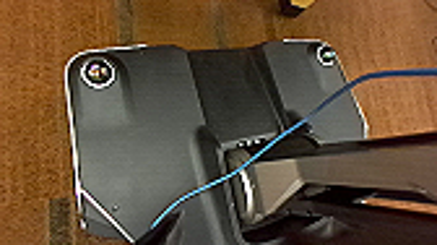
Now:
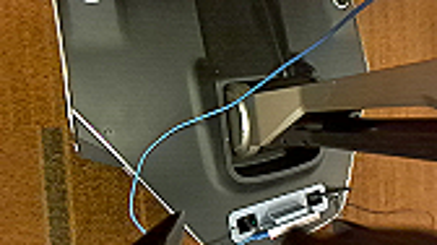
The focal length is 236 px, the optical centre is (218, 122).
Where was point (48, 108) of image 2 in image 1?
[57, 179]
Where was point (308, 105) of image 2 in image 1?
[306, 177]
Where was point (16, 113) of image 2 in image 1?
[26, 187]
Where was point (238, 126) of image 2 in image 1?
[241, 192]
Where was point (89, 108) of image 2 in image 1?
[97, 185]
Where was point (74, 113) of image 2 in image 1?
[82, 192]
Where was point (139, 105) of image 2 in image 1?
[144, 178]
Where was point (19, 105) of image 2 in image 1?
[29, 178]
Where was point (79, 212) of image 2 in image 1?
out of view
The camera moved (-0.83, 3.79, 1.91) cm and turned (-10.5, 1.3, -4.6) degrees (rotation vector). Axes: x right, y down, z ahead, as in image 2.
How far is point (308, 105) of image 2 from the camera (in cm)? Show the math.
Match in image 1: (306, 177)
Lens distortion: small
With the camera's turn undone = (306, 177) rotated by (10.5, -1.3, 4.6) degrees = (295, 139)
Shift in y = 139 - 105 = 34 px
Pixels from centre = 139 - 122 = 17 px
Depth = (focal length * move down - pixels from centre * move ahead) / shift = (236 * 3.79 - 17 * 1.91) / 34 = (894.44 - 32.47) / 34 = 861.97 / 34 = 25.4 cm
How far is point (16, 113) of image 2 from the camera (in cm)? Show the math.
Match in image 1: (26, 187)
Lens distortion: small
With the camera's turn undone = (26, 187) rotated by (10.5, -1.3, 4.6) degrees = (19, 128)
Shift in y = 128 - 113 = 15 px
Pixels from centre = 128 - 122 = 6 px
Depth = (focal length * move down - pixels from centre * move ahead) / shift = (236 * 3.79 - 6 * 1.91) / 15 = (894.44 - 11.46) / 15 = 882.98 / 15 = 58.9 cm
